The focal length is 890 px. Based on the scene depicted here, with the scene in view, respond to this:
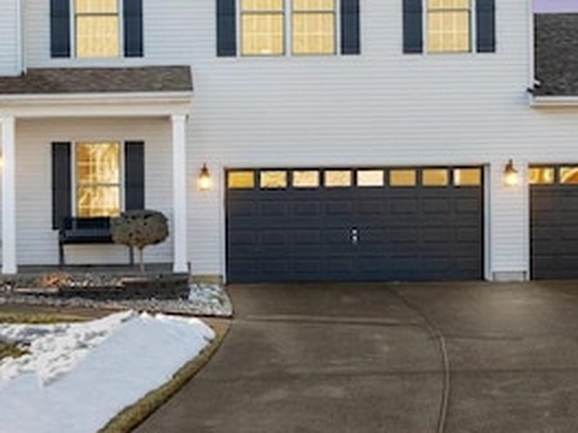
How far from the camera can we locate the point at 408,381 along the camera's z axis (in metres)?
9.14

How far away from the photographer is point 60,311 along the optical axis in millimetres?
12341

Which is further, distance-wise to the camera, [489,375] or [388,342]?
[388,342]

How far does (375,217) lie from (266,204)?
81.6 inches

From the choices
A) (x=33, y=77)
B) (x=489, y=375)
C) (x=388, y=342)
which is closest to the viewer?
(x=489, y=375)

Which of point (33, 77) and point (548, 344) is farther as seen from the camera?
point (33, 77)

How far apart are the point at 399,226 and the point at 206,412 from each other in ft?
32.3

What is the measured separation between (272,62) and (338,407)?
31.9ft

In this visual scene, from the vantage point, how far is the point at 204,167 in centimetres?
1661

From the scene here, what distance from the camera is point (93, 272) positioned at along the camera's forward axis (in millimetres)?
15443

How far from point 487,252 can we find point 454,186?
1.38 metres

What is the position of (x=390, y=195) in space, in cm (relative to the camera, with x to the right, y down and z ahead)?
(187, -40, 1727)

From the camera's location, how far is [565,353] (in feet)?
34.6

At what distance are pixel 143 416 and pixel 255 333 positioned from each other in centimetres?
399

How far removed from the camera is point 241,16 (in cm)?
1671

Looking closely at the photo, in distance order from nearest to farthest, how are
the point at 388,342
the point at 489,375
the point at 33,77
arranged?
the point at 489,375
the point at 388,342
the point at 33,77

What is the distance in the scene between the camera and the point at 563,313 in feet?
43.9

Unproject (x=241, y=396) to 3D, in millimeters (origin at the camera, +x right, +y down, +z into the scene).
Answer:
(-457, 1709, 8509)

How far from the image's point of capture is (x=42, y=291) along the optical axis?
13371 mm

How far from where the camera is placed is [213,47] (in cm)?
1662

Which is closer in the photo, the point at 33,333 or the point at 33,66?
the point at 33,333

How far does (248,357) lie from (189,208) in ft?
22.4

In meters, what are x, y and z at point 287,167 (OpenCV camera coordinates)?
(-0.05, -0.93, 16.90)
